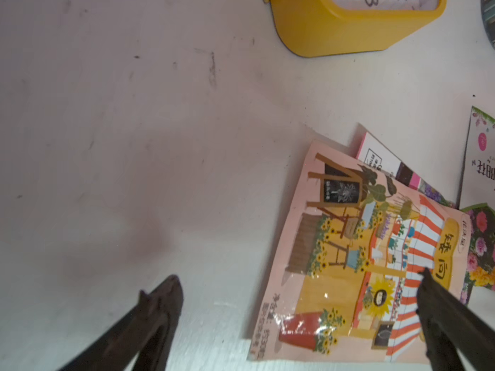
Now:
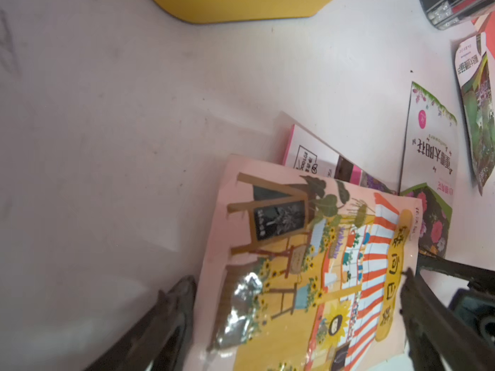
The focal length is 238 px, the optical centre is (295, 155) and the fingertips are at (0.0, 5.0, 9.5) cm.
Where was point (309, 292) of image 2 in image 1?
[358, 257]
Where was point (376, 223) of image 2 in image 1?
[420, 221]
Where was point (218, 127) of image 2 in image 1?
[313, 128]
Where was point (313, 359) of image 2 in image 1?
[359, 320]
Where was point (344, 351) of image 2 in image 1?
[388, 330]
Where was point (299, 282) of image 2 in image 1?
[351, 246]
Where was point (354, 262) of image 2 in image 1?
[399, 249]
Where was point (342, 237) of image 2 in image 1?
[388, 223]
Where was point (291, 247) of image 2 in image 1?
[347, 215]
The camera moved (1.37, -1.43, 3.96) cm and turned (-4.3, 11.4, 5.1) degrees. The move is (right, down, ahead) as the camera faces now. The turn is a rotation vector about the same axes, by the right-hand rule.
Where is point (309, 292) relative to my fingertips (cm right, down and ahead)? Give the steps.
Same point in image 1: (358, 257)
Lens distortion: small
Without the rotation = (358, 257) rotated by (4.3, -11.4, -5.1) degrees = (316, 230)
Shift in y = 230 - 292 = -62 px
Pixels from centre = 230 - 155 = 75 px
Depth = (focal length * move down - pixels from centre * move ahead) / shift = (238 * (-1.43) - 75 * 3.96) / (-62) = (-340.34 - 297) / (-62) = -637.34 / (-62) = 10.3 cm
Right of the camera ~ 0.6 cm
Down from the camera ~ 5.6 cm
Offset = (right, down, depth) - fingertips = (0.6, 5.6, 10.3) - (0.0, 5.0, 9.5) = (0.6, 0.6, 0.8) cm
Between the fingers? yes
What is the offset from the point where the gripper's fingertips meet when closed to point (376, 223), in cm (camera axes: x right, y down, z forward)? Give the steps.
Same point in image 1: (420, 221)
Lens distortion: small
Without the rotation = (420, 221) rotated by (4.3, -11.4, -5.1) degrees = (367, 189)
Shift in y = 189 - 223 = -34 px
Pixels from centre = 189 - 155 = 34 px
Depth = (focal length * move down - pixels from centre * move ahead) / shift = (238 * (-1.43) - 34 * 3.96) / (-34) = (-340.34 - 134.64) / (-34) = -474.98 / (-34) = 14.0 cm
Right of the camera ~ 4.7 cm
Down from the camera ~ 3.8 cm
Offset = (right, down, depth) - fingertips = (4.7, 3.8, 14.0) - (0.0, 5.0, 9.5) = (4.7, -1.2, 4.5) cm
Between the fingers? no
